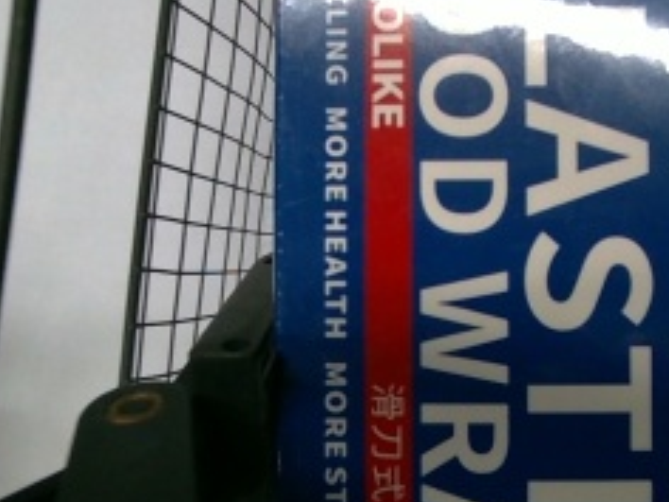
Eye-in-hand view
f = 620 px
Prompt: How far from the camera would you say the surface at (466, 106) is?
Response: Close to 7.0 cm.

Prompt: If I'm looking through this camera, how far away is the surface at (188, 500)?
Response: That's 5.6 cm.

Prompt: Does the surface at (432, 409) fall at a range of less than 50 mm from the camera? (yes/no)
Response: No.

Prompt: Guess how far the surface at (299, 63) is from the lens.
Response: Estimated at 7.3 cm.

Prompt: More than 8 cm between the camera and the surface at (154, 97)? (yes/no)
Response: Yes.

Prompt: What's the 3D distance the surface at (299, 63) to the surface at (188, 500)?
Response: They're about 4.8 cm apart.

